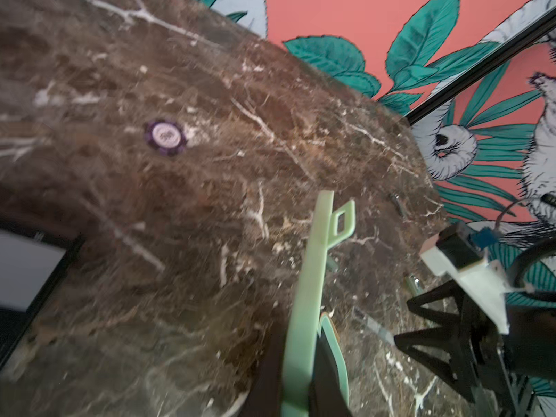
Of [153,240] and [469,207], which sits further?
[469,207]

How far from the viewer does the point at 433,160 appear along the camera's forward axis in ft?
2.437

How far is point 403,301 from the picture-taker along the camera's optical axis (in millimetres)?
384

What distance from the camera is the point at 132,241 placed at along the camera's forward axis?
0.673ft

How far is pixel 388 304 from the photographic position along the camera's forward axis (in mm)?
360

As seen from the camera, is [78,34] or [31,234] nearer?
[31,234]

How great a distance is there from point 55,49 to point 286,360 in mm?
316

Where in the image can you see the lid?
[305,295]

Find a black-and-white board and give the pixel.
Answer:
(8, 270)

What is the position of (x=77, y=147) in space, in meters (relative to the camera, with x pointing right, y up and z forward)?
(-0.169, 0.048, 0.208)

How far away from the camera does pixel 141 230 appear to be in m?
0.212

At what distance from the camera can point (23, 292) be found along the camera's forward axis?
0.469 ft

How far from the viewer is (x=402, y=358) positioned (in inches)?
13.17

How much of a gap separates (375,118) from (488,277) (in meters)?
0.500

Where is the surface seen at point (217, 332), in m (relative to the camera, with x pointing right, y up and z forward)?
(-0.053, -0.103, 0.216)

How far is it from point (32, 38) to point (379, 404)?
1.662 feet

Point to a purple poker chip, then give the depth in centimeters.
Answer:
(165, 137), 25.2 centimeters

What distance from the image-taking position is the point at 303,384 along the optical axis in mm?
69

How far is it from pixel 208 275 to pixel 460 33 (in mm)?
760

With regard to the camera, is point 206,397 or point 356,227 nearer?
point 206,397
